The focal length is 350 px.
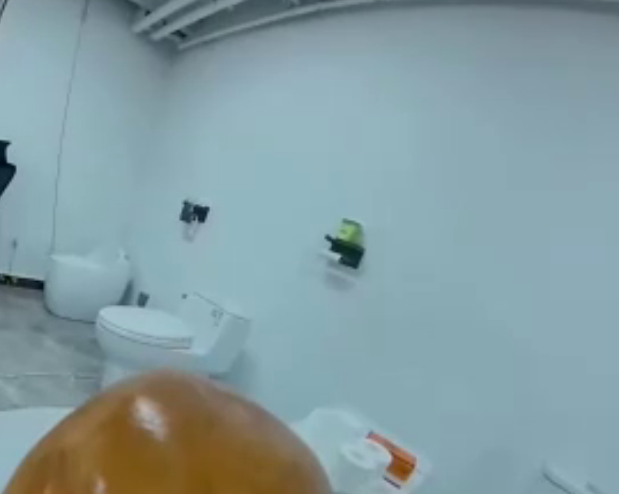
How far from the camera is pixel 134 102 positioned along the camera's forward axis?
2.75 meters

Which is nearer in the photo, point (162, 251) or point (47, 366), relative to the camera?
point (47, 366)

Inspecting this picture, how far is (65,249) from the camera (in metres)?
2.41

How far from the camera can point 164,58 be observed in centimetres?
292.8

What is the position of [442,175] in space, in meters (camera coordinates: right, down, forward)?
(0.576, -0.308, 1.630)

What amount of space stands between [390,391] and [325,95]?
1550mm

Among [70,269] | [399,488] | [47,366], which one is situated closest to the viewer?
[399,488]

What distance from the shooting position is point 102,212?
2652mm

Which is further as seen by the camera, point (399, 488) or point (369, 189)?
point (369, 189)

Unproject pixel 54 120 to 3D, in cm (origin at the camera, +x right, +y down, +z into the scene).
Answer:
(-183.1, -111.2, 221.7)

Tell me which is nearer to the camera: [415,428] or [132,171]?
[415,428]

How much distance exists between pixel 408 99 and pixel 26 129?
250.5cm

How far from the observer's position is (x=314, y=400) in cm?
157.2

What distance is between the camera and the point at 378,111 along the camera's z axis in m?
1.86

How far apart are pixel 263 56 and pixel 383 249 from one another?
63.39 inches

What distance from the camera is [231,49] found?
261.5 centimetres

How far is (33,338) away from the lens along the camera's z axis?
1.46 meters

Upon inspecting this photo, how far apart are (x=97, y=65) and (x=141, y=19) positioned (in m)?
0.57

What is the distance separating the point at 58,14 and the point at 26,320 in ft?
7.92

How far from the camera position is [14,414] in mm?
224

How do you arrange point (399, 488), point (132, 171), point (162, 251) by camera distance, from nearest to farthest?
point (399, 488), point (162, 251), point (132, 171)

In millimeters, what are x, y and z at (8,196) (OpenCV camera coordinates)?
(-2153, -521, 1985)

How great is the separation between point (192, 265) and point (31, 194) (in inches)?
57.07
